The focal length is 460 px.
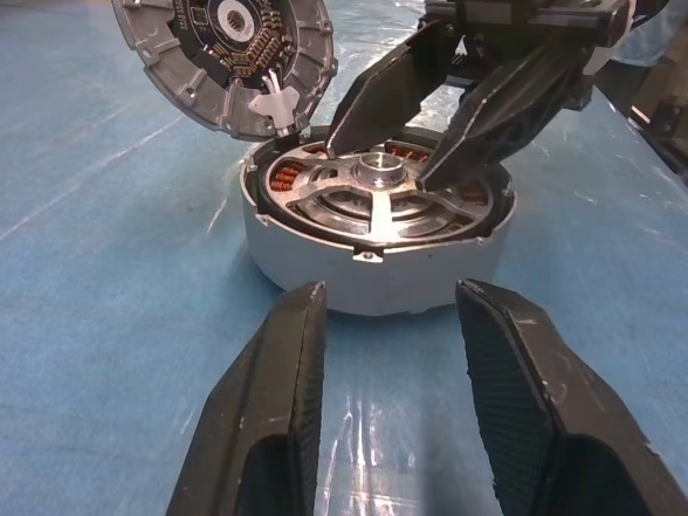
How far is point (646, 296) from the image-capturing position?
0.173 m

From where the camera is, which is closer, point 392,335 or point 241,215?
point 392,335

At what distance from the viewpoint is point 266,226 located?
139 millimetres

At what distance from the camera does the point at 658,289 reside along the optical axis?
6.97 inches

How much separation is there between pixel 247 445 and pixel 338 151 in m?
0.129

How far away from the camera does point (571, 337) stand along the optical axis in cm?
15.4

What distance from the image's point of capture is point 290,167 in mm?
167

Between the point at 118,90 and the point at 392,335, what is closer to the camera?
the point at 392,335

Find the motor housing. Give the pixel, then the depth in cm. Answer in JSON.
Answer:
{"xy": [378, 265], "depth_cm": 12.8}

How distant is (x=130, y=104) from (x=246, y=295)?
20.3 centimetres

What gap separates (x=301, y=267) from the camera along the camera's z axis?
0.449ft

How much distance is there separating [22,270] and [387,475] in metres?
0.146

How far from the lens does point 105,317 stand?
14.8 cm

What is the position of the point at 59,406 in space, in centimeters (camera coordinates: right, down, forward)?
(-7.7, 4.0, 12.2)

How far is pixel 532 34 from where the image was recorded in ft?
0.521

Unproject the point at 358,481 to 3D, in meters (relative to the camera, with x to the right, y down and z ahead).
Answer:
(0.004, 0.054, 0.110)

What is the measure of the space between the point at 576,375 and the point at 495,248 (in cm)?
7.3

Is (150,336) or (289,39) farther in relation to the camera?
(289,39)
